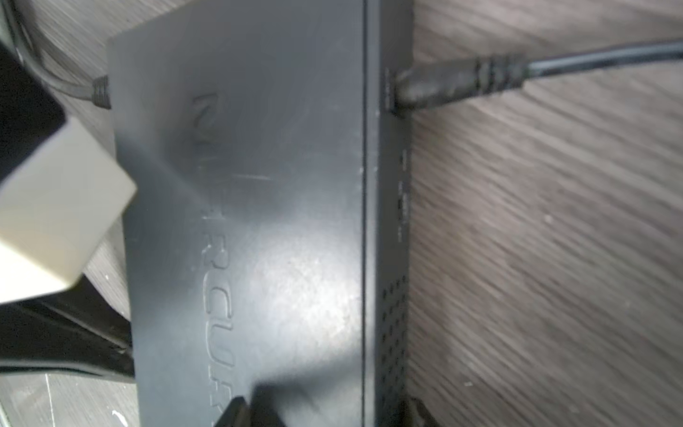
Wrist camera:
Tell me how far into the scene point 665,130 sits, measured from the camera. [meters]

About 0.066 meters from the camera.

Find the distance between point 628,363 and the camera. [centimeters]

Somewhere near 6.9 centimeters.

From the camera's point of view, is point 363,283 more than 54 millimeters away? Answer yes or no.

Yes

